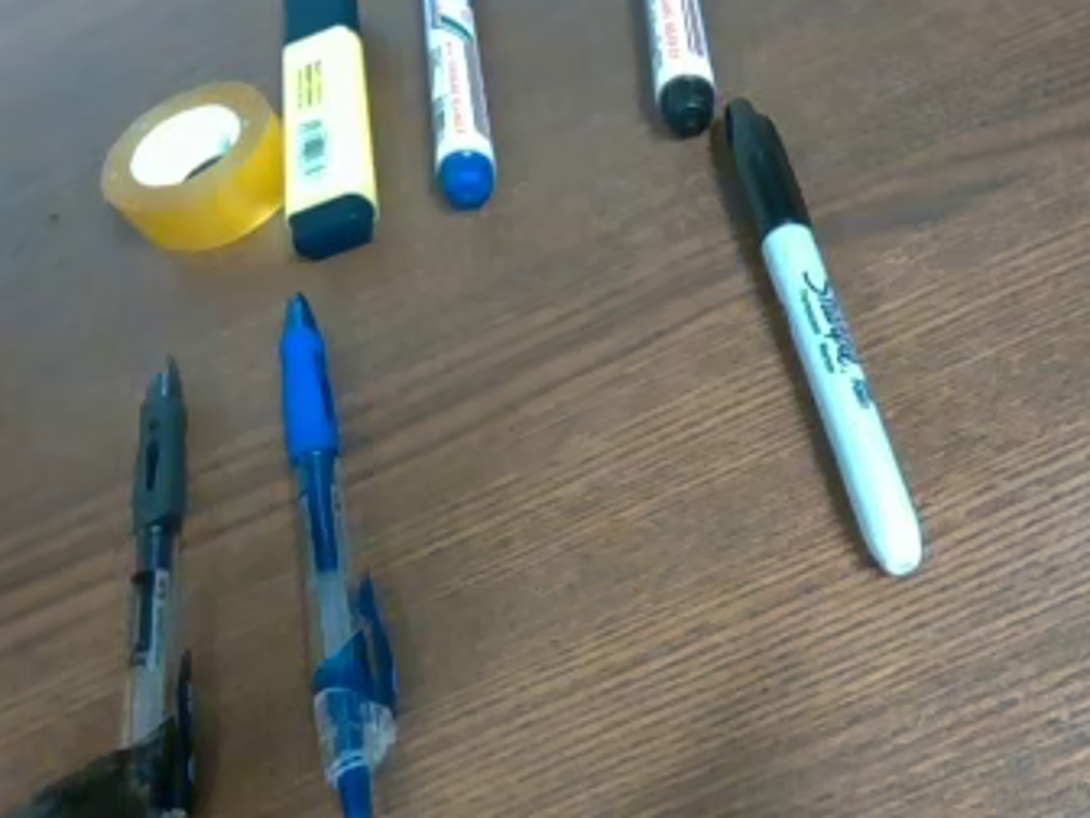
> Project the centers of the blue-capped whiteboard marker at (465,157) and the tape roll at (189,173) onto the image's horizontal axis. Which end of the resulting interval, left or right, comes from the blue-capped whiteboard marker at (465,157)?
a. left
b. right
b
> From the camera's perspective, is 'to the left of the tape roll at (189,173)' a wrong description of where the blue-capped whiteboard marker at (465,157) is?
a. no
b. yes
b
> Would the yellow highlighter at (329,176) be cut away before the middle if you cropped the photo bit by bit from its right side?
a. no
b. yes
a
